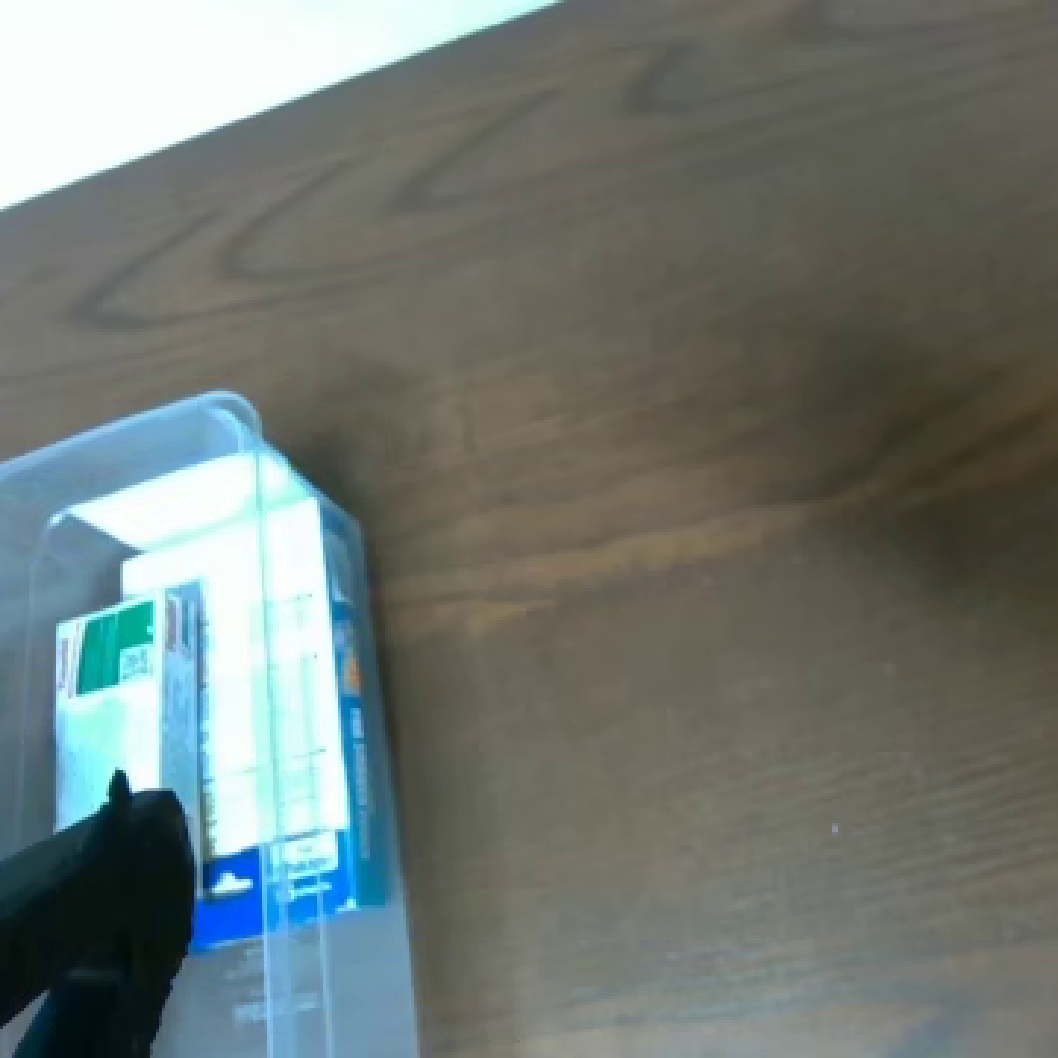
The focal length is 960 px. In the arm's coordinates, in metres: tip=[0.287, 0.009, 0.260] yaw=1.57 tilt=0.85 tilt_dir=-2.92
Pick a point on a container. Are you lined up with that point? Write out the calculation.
Container: pixel (298, 988)
Going straight down, the gripper lands at: (850, 909)
Offset right in the image: about -0.189 m
Offset up in the image: about -0.027 m
Image right, in the arm's axes = (cos(yaw), sin(yaw)) = (cos(1.57), sin(1.57)) = (0.001, 1.000)
Image up, in the arm's axes = (-sin(yaw), cos(yaw)) = (-1.000, 0.001)
Move = offset right * image right + offset up * image up = -0.189 * (0.001, 1.000) + (-0.027) * (-1.000, 0.001) = (0.027, -0.189) m
Goal = tip + move = (0.287, 0.009) + (0.027, -0.189) = (0.314, -0.180) m
Distance to move = sqrt(0.027^2 + (-0.189)^2) = 0.191 m
Lined up (within 0.02 m)? 0.191 >= 0.02, so no
